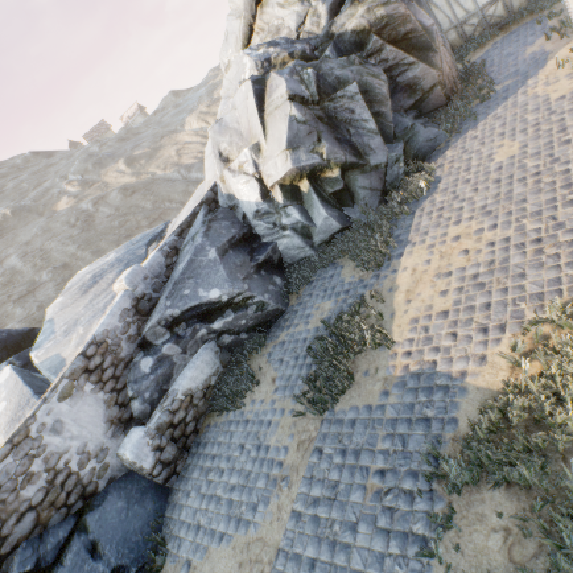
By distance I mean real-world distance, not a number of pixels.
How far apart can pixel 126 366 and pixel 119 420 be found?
116 centimetres

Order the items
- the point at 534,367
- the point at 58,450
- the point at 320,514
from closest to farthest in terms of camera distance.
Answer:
1. the point at 534,367
2. the point at 320,514
3. the point at 58,450

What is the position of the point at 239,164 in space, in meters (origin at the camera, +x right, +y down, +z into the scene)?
(-1.35, -3.58, 12.20)

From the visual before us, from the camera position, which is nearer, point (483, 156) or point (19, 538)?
point (19, 538)

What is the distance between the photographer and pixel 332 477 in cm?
638

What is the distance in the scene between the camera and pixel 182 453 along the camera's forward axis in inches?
362

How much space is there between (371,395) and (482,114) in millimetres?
8765

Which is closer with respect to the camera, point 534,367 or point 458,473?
point 458,473

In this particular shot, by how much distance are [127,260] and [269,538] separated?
12.7 m

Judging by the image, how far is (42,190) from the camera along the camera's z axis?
66432mm

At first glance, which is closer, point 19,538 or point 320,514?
point 320,514

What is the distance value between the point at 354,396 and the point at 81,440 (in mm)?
5567

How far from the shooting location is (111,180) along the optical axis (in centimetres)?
5905

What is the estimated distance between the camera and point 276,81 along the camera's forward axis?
11.5 m

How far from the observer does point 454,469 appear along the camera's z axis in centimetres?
502

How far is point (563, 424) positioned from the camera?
466cm

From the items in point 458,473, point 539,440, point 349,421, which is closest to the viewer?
point 539,440

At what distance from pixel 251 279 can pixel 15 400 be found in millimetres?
6656

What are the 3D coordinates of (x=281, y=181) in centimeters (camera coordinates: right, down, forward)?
(-11, -291, 1149)

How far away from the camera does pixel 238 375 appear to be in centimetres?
991

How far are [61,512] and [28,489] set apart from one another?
0.77 m

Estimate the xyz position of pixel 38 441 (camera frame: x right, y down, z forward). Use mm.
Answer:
(-4618, 2879, 8142)

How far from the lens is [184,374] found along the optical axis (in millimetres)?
9878
